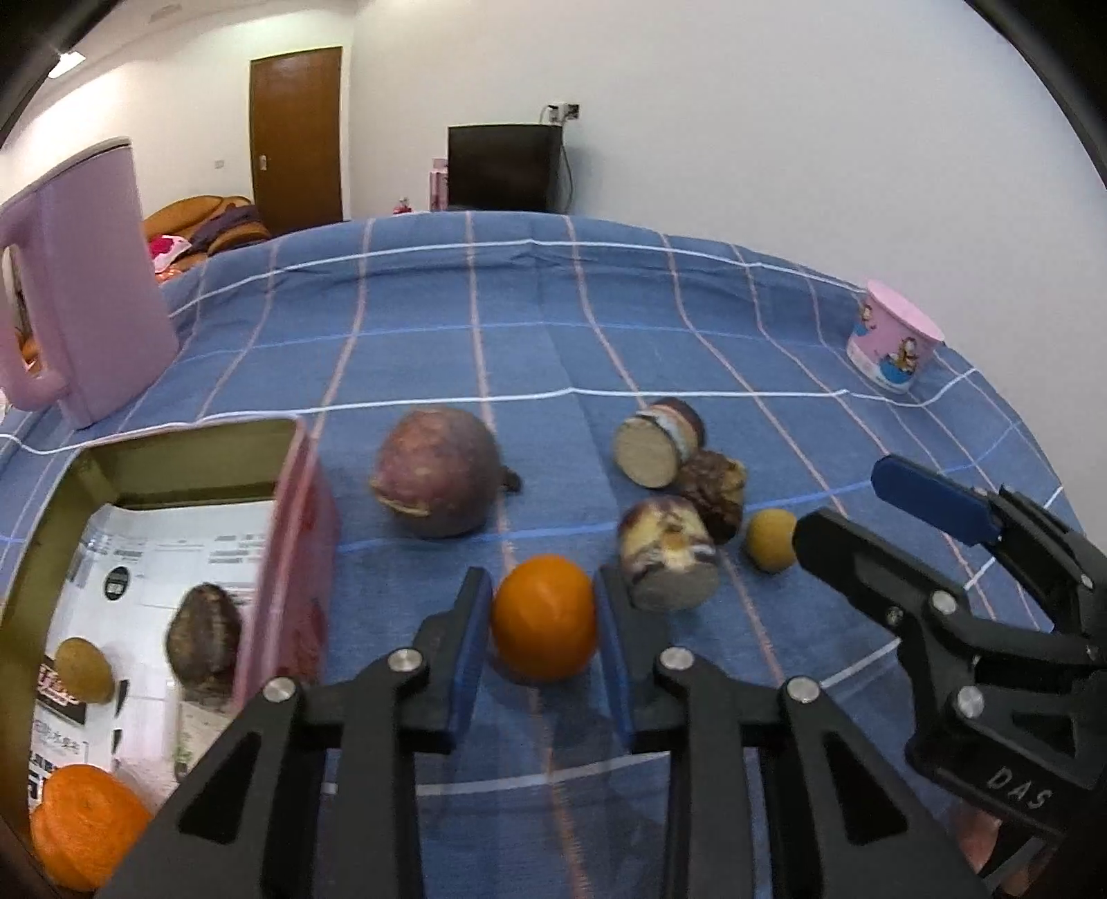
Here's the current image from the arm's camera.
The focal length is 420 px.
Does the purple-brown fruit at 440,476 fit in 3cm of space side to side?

No

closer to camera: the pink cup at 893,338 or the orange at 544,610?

The orange

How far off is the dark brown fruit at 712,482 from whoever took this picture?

About 15.7cm

